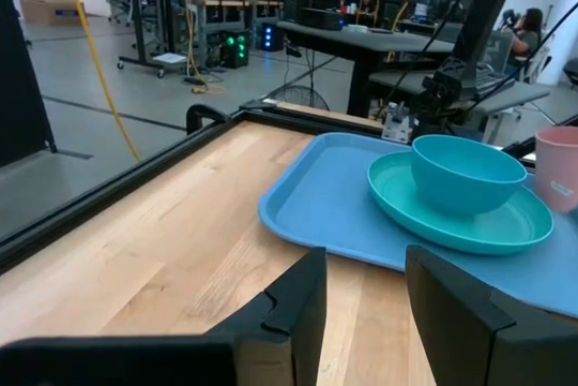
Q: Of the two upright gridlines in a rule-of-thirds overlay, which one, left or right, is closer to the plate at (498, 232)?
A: right
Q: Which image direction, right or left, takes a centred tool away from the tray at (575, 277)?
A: left
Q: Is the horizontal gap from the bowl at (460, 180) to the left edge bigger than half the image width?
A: yes
